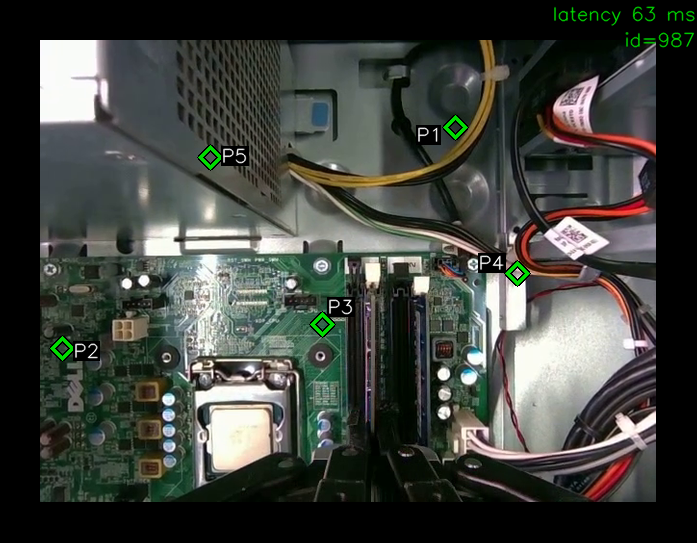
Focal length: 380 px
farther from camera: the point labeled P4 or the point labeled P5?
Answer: The point labeled P4
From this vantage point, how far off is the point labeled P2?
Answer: Around 18.5 centimetres
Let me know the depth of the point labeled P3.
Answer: Around 18.3 centimetres
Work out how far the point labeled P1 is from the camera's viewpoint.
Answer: Around 19.2 centimetres
